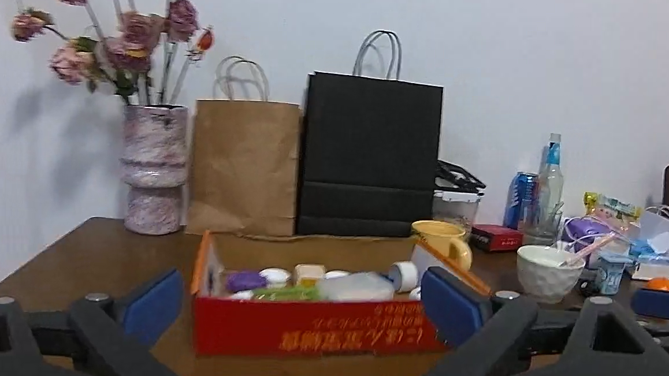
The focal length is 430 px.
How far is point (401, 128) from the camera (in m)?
0.787
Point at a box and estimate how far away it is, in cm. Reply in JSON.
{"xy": [226, 327], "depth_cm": 39.9}
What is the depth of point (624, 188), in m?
0.976
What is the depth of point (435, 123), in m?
0.788
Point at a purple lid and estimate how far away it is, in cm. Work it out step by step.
Location: (240, 280)
Endpoints: (226, 283), (263, 277)
Span in pixels = √((263 - 226)² + (283 - 277)²) = 37 px
Real span ≈ 5.2 cm
Distance from the camera = focal length · real span / span in pixels = 430 · 5.2 / 37 = 60.4 cm
